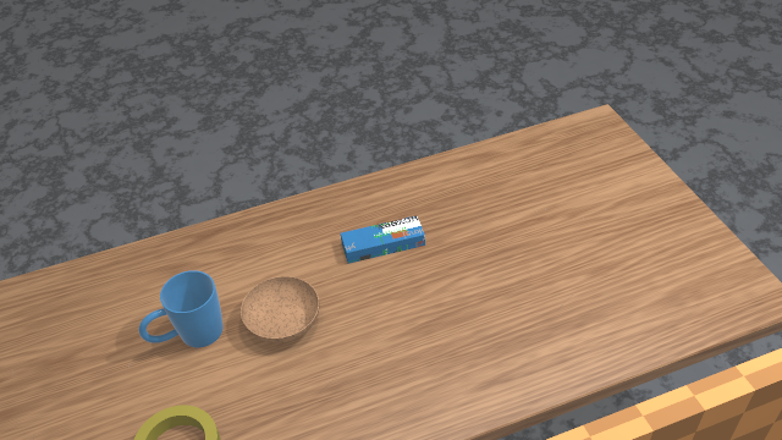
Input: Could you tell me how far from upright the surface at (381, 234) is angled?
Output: around 90°
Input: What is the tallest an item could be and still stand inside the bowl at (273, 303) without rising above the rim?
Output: around 3.2 centimetres
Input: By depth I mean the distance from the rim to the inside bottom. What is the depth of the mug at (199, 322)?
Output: around 7.9 centimetres
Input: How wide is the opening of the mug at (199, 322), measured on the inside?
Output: around 7.0 centimetres
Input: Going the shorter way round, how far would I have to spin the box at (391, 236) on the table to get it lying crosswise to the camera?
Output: around 15°
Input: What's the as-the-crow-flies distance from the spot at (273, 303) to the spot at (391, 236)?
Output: around 20.5 centimetres
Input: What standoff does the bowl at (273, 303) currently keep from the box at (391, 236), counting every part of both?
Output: around 8.2 centimetres
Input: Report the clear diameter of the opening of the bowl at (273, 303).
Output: around 10.8 centimetres
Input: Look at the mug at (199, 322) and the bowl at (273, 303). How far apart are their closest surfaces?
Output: around 2.8 centimetres
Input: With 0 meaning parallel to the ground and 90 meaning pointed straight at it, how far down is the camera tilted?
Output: around 45°
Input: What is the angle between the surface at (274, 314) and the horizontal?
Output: around 0°
